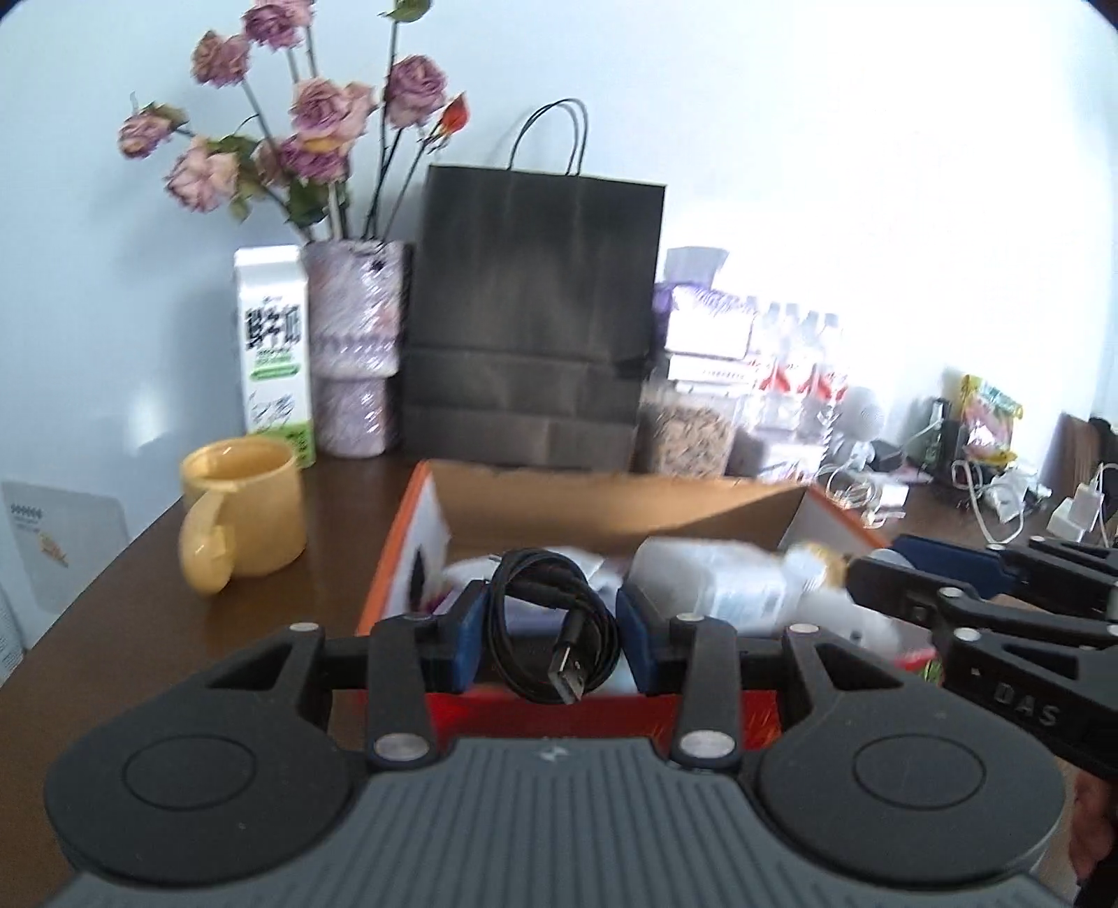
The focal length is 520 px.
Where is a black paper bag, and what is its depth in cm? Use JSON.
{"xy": [530, 314], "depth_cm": 52.9}
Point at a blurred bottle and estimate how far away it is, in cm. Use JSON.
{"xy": [706, 580], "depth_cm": 24.7}
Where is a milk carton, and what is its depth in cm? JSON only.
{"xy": [277, 348], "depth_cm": 45.9}
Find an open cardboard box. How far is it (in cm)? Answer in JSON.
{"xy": [615, 500], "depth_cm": 40.4}
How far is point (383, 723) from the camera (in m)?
0.06
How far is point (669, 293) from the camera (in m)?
0.50
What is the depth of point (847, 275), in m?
0.63
